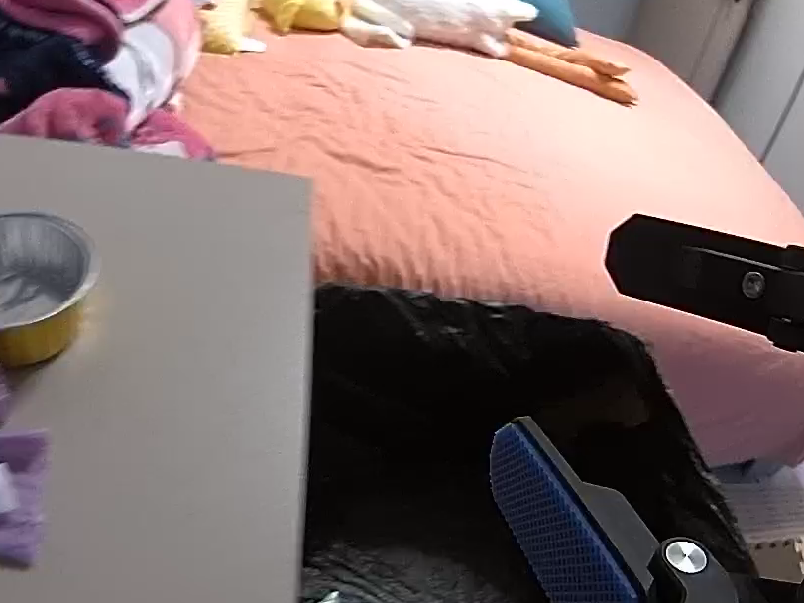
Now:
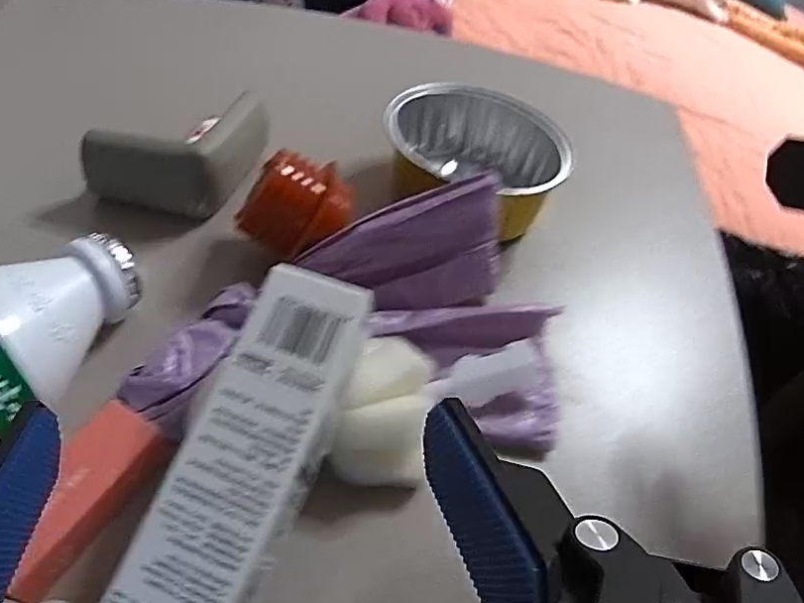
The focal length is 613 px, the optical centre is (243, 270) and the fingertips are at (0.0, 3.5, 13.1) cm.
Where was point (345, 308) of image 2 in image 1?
out of view
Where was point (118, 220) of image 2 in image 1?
out of view
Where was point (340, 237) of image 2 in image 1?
out of view
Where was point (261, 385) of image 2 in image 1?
out of view
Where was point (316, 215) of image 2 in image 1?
out of view
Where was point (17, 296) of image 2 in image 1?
out of view
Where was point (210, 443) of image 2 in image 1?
out of view
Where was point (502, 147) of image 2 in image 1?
[59, 263]
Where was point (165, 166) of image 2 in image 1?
out of view
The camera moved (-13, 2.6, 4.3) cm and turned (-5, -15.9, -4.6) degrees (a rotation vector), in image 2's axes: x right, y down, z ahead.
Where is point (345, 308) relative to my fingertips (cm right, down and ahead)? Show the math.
In image 1: out of view, so can't triangulate
Depth by eye ≈ 15.1 cm
Right of the camera = (x - centre x) × depth / focal length = (345 - 243) × 15.1 / 613 = 2.5 cm
Down from the camera = (y - centre y) × depth / focal length = (308 - 270) × 15.1 / 613 = 0.9 cm
From the fingertips = (right, down, depth) - fingertips = (2.5, 0.9, 15.1) - (0.0, 3.5, 13.1) = (2.5, -2.6, 2.0) cm
Between the fingers? no
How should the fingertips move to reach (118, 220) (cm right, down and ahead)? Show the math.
In image 1: out of view, so can't triangulate
Depth by eye ≈ 25.8 cm
Right of the camera = (x - centre x) × depth / focal length = (118 - 243) × 25.8 / 613 = -5.3 cm
Down from the camera = (y - centre y) × depth / focal length = (220 - 270) × 25.8 / 613 = -2.1 cm
From the fingertips = (right, down, depth) - fingertips = (-5.3, -2.1, 25.8) - (0.0, 3.5, 13.1) = (-5.3, -5.6, 12.7) cm
Between the fingers? no
